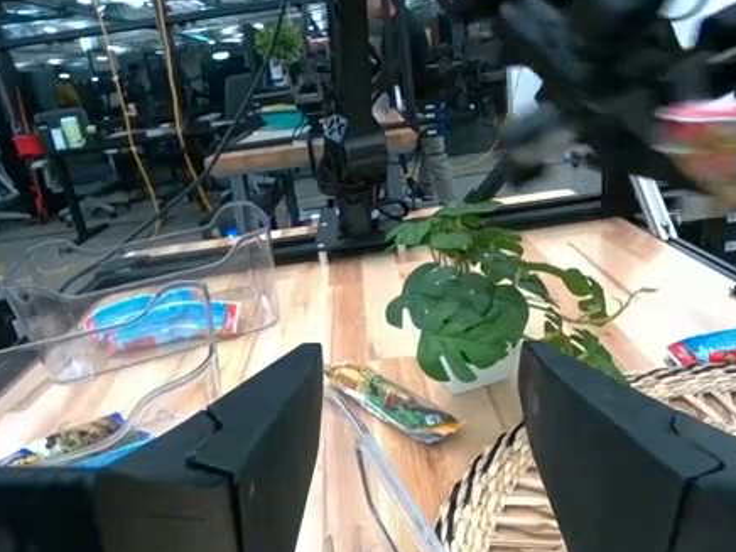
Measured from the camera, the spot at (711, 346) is 15.7 in away.
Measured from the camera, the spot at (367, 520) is 12.5 in away.
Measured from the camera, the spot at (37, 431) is 17.8 in away.
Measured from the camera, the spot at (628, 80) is 12.9 in away.
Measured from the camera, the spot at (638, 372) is 16.3 in away.
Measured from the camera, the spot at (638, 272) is 23.3 in away.
